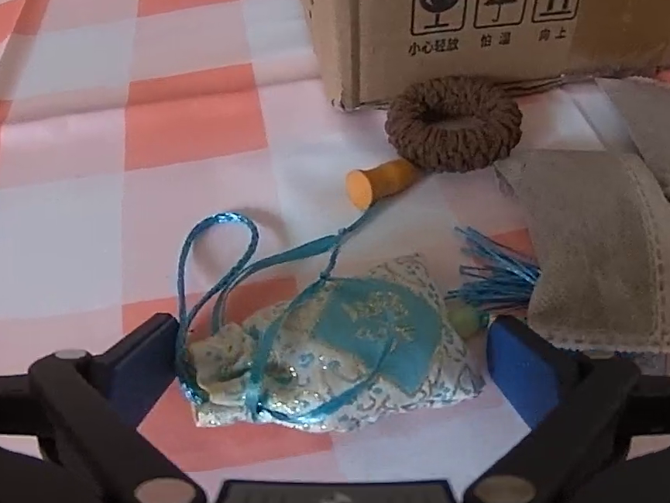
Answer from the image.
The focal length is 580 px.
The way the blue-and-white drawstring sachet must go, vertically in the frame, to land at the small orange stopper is up.
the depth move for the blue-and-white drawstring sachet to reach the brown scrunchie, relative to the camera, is farther
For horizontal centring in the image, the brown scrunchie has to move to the left.
